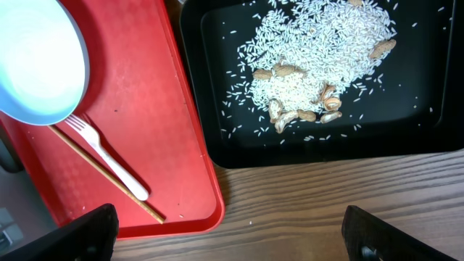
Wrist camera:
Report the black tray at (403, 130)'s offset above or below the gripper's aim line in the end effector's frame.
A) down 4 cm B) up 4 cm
A) down 4 cm
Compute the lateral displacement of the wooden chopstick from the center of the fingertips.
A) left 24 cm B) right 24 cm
A) left 24 cm
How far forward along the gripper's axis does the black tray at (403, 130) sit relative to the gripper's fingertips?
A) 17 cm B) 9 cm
A) 17 cm
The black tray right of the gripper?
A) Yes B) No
A) Yes
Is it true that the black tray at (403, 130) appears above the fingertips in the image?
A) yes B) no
A) yes
